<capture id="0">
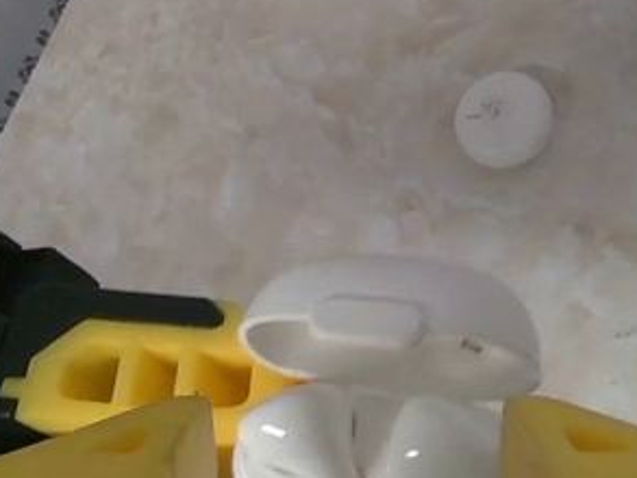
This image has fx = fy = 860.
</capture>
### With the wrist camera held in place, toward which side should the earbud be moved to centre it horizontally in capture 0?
left

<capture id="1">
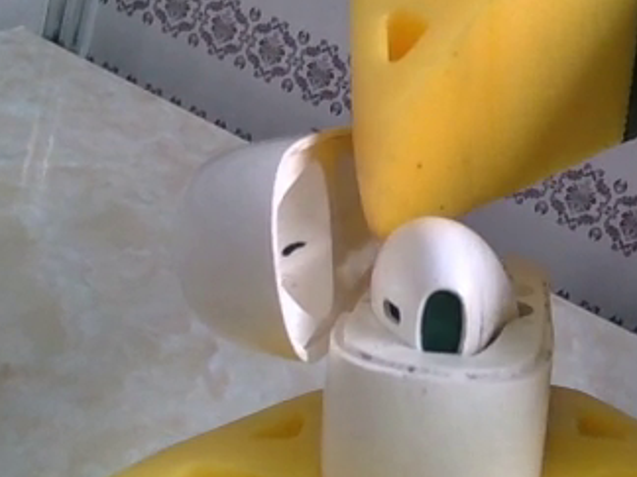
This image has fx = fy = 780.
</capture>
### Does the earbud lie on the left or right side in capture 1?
right

